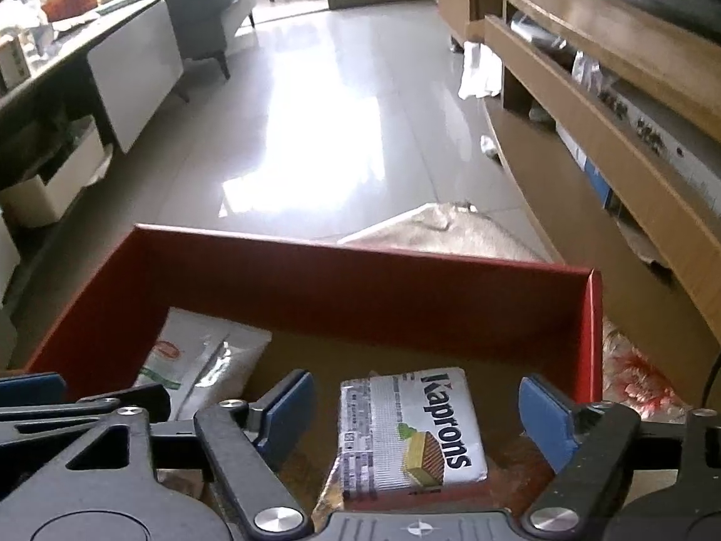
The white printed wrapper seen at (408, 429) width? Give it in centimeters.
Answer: 5.5cm
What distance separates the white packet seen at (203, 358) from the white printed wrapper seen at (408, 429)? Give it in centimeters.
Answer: 11.8cm
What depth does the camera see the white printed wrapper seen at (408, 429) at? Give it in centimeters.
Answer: 17.8cm
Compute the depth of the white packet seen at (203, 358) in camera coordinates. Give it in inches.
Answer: 8.7in
